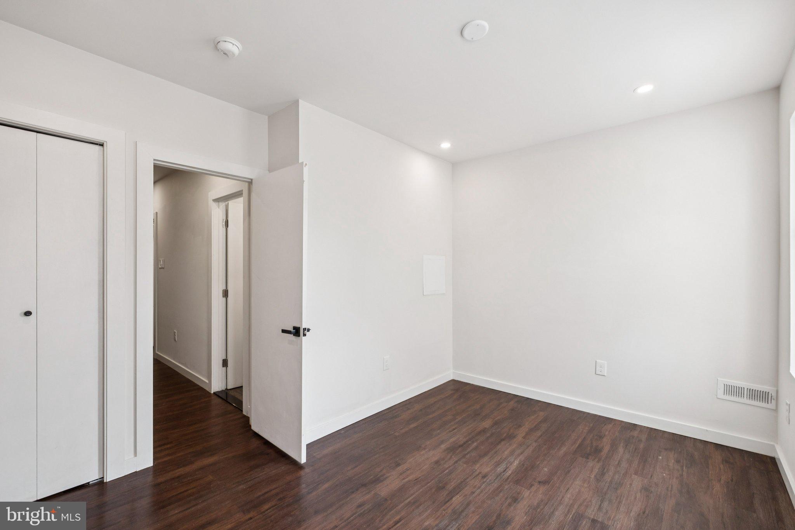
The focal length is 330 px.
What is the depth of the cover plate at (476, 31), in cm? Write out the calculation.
Opposite edges: (461, 30), (488, 30)
Actual size ≈ 14.1 cm
Size in the image = 488 - 461 = 27 px
Depth = focal length × actual size / size in the image = 330 × 14.1 / 27 = 172.3 cm
